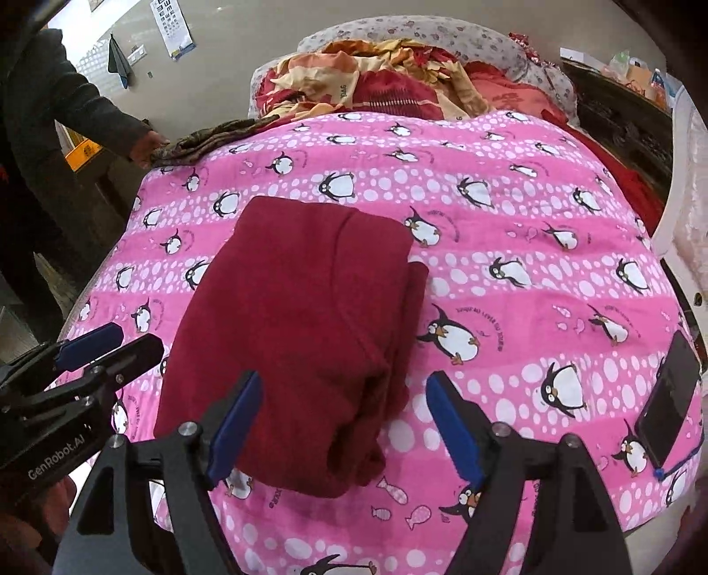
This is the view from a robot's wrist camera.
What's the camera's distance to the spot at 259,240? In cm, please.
roughly 23.3 cm
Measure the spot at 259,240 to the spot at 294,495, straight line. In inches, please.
roughly 8.4 in
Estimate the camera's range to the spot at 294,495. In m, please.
roughly 0.156 m
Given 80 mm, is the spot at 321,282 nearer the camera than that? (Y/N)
N
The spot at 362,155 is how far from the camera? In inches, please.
roughly 14.2 in
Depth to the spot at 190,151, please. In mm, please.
roughly 405 mm
